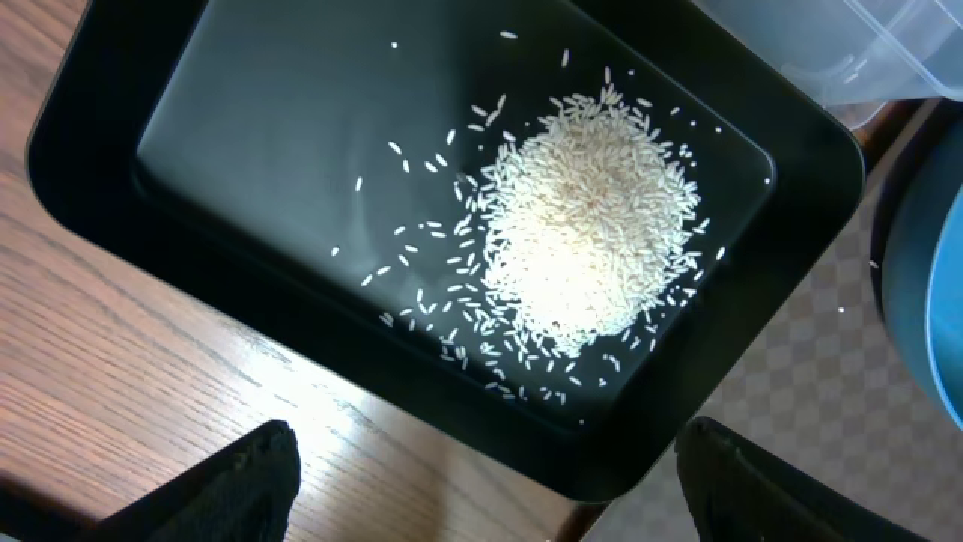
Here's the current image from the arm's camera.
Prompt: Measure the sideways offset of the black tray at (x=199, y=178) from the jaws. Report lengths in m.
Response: Left 0.123 m

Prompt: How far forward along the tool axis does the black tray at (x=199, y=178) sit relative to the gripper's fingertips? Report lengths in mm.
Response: 134 mm

